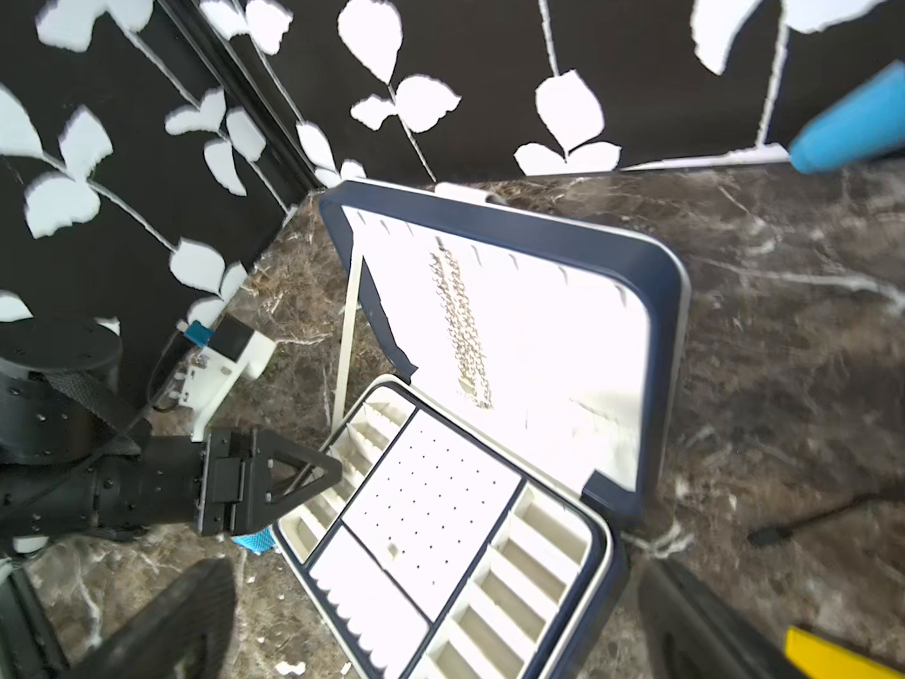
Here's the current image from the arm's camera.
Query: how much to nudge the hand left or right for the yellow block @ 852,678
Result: right by 0.216 metres
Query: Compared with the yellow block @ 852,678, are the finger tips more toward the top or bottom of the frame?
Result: top
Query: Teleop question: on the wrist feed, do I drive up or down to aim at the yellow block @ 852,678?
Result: down
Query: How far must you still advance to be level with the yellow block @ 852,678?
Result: 0.060 metres
